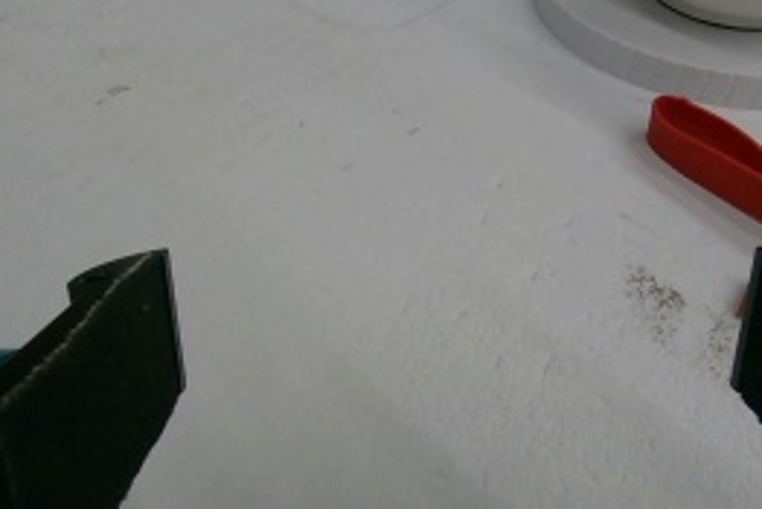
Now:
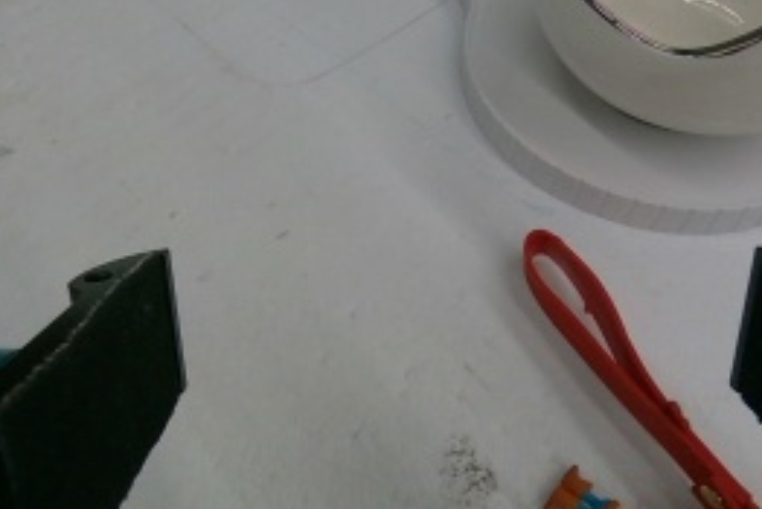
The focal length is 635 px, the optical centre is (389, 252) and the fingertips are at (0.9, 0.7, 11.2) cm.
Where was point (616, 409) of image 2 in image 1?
out of view
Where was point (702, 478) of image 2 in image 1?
out of view
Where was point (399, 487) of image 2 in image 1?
[592, 310]
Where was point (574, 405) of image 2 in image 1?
[733, 235]
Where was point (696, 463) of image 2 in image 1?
out of view
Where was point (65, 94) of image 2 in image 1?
[171, 45]
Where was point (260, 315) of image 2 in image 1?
[410, 191]
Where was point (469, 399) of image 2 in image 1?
[633, 239]
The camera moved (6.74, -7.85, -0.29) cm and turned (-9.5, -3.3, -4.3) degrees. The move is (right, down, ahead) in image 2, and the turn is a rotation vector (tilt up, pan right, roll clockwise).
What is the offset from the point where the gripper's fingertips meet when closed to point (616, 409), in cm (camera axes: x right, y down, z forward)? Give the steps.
Same point in image 1: out of view, so can't triangulate
Depth ≈ 19.9 cm
Right of the camera = (x − centre x) × depth ÷ focal length = (616 − 389) × 19.9 ÷ 635 = 7.1 cm
Down from the camera = (y − centre y) × depth ÷ focal length = (409 − 252) × 19.9 ÷ 635 = 4.9 cm
From the fingertips = (right, down, depth) − fingertips = (7.1, 4.9, 19.9) − (0.9, 0.7, 11.2) = (6.2, 4.2, 8.7) cm
Would closing now pinch that exact spot? no
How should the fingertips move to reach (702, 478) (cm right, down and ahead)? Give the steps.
Same point in image 1: out of view, so can't triangulate
Depth ≈ 17.6 cm
Right of the camera = (x − centre x) × depth ÷ focal length = (702 − 389) × 17.6 ÷ 635 = 8.7 cm
Down from the camera = (y − centre y) × depth ÷ focal length = (478 − 252) × 17.6 ÷ 635 = 6.3 cm
From the fingertips = (right, down, depth) − fingertips = (8.7, 6.3, 17.6) − (0.9, 0.7, 11.2) = (7.8, 5.6, 6.4) cm
Would closing now pinch that exact spot? no
